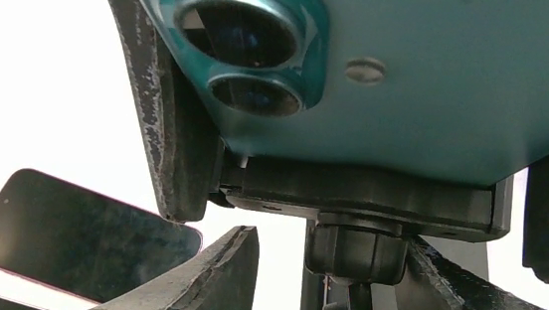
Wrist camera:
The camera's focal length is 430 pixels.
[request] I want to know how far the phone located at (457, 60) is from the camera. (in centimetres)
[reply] About 6.0 cm.
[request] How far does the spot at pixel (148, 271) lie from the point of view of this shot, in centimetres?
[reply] About 31.1 cm.
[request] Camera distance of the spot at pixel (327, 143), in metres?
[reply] About 0.098 m.
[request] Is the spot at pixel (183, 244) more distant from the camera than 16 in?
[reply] No.
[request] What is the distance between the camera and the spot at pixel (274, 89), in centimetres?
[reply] About 7.0 cm.
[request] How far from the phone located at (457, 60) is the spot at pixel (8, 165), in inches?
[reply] About 14.3 in.
